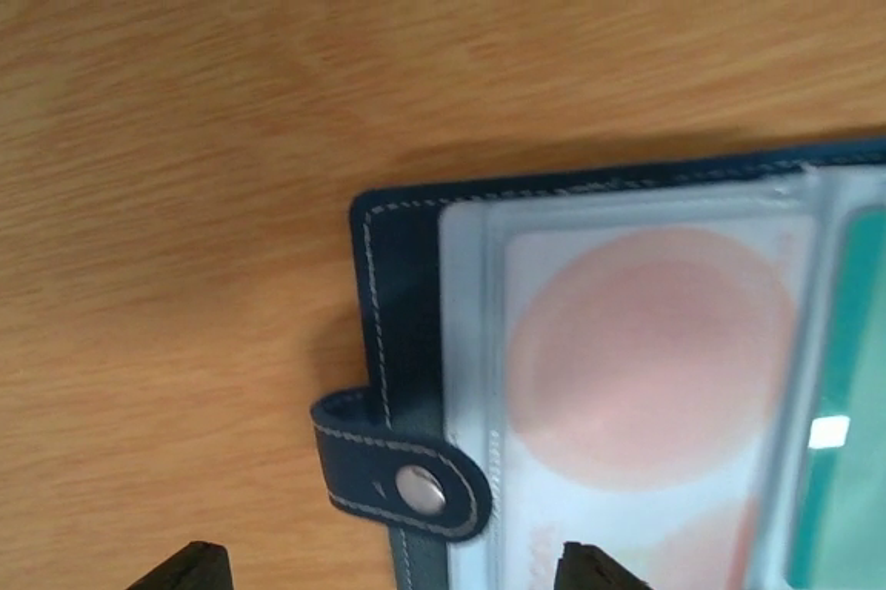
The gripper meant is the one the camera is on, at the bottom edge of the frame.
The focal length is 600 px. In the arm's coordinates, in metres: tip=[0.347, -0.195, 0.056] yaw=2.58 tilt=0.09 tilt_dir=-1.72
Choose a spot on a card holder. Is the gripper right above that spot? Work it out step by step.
Card holder: at (391, 469)
Spot straight below the gripper: (396, 519)
Gap right in the picture: about -0.001 m
Gap up in the picture: about 0.010 m
Picture right, in the arm's axes = (cos(yaw), sin(yaw)) = (cos(2.58), sin(2.58)) = (-0.846, 0.533)
Picture up, in the arm's axes = (-sin(yaw), cos(yaw)) = (-0.533, -0.846)
Move = gap right * picture right + gap up * picture up = -0.001 * (-0.846, 0.533) + 0.010 * (-0.533, -0.846) = (-0.004, -0.009) m
Target = tip + move = (0.347, -0.195) + (-0.004, -0.009) = (0.343, -0.204) m
Length of the move = sqrt((-0.004)^2 + (-0.009)^2) = 0.010 m
Lined up (within 0.02 m)? 0.010 < 0.02, so yes
